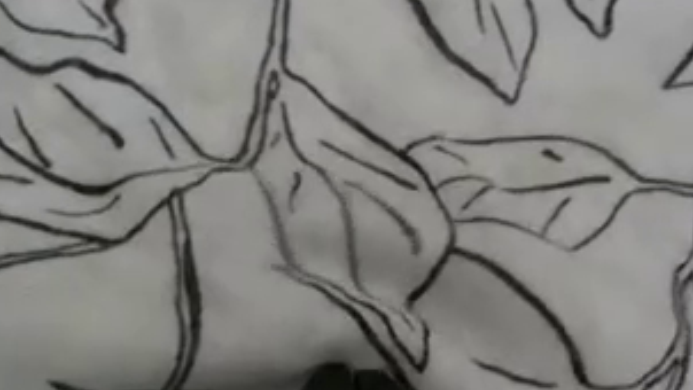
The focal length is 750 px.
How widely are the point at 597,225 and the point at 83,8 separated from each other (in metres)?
0.085

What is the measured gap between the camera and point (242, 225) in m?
0.105

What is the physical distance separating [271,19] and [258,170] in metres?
0.023

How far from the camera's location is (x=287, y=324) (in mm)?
103

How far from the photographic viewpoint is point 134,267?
9.9 cm

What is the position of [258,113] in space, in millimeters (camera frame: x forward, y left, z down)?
(109, 13, -12)

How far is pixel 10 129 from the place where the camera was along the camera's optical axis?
0.100 meters

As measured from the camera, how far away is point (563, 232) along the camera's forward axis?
0.390 ft

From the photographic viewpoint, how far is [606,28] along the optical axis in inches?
5.12

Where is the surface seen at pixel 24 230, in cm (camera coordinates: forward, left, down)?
(9.7, 4.4, 0.5)

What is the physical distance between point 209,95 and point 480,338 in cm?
5.4

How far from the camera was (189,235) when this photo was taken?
103mm

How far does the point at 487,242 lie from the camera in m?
0.114

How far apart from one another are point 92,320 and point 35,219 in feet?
0.053

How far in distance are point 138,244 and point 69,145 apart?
17 millimetres

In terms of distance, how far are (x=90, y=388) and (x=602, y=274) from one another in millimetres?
79

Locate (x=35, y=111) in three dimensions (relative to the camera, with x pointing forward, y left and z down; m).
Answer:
(0.102, 0.043, -0.012)

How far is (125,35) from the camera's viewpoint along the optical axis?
107mm
